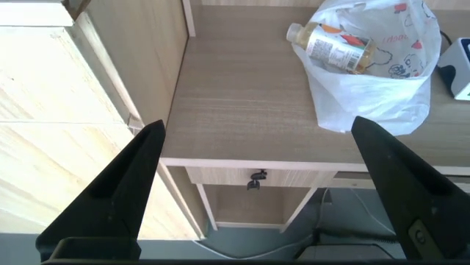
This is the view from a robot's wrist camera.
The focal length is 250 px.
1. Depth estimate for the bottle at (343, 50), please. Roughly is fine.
46 cm
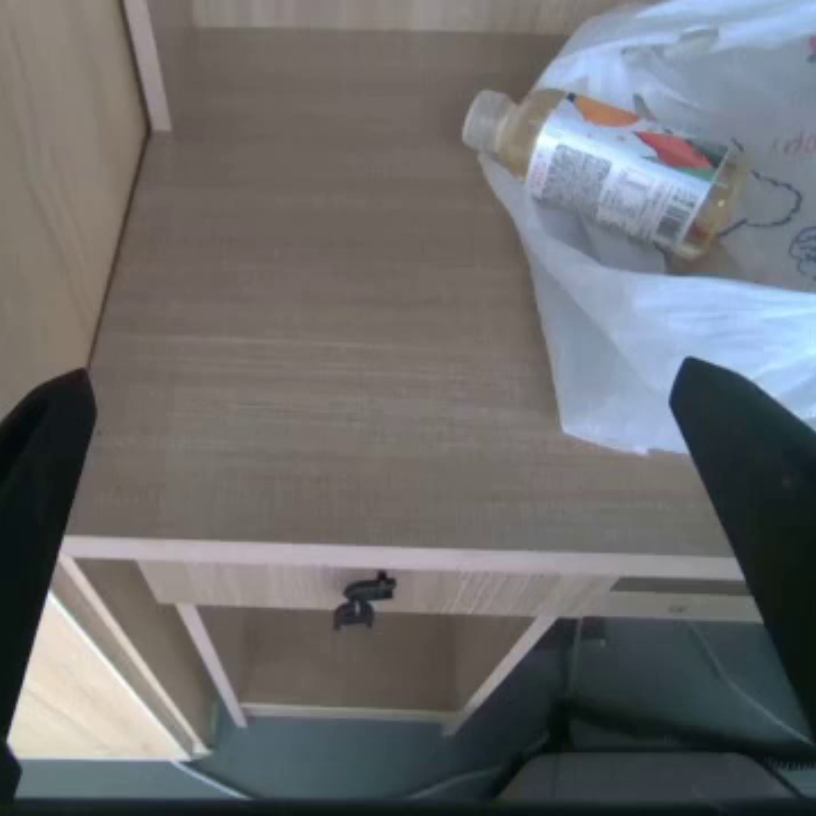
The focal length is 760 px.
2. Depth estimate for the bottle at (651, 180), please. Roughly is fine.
44 cm
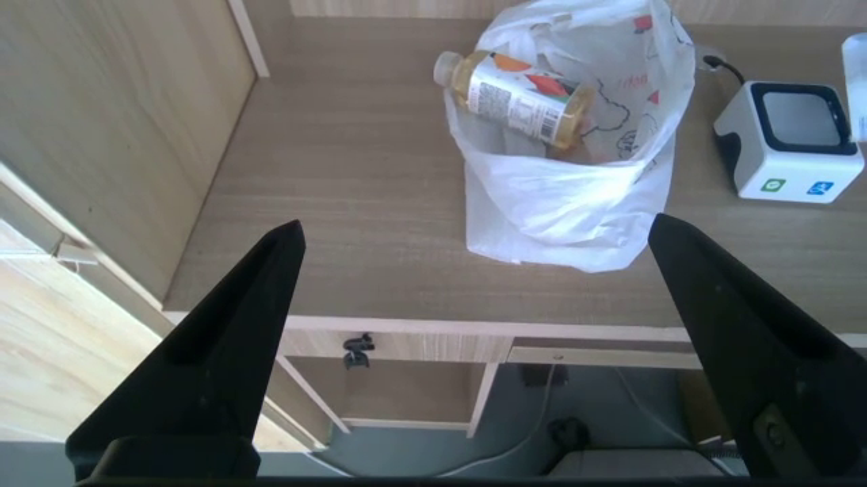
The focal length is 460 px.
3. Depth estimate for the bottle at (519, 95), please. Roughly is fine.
45 cm
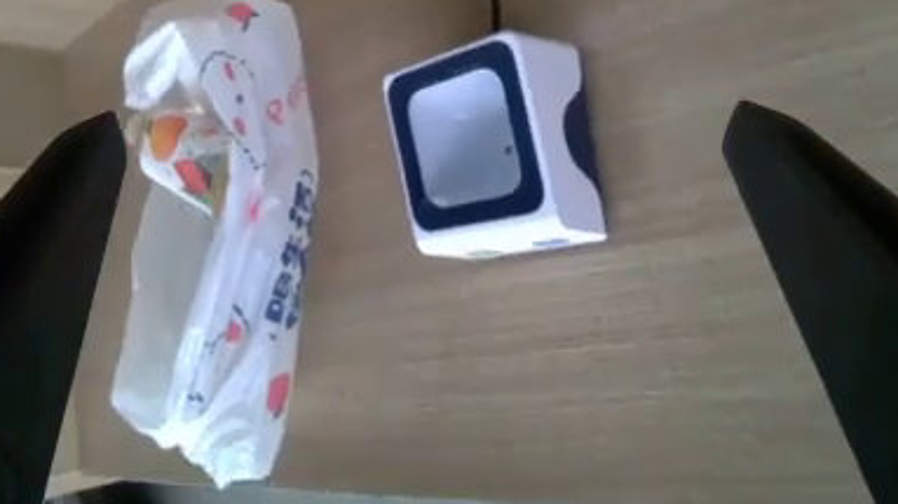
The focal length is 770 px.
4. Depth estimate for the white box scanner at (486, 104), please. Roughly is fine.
40 cm
